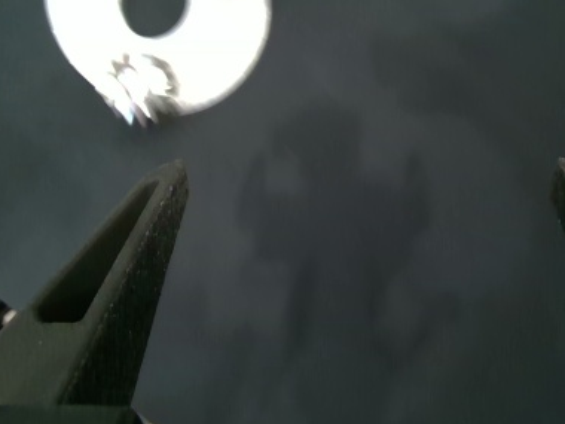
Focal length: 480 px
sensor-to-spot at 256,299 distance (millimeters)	356
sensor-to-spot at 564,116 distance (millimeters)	307
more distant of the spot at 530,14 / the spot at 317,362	spot at 317,362
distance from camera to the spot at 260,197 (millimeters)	340
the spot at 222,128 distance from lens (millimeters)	333
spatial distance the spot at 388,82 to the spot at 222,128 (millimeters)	117
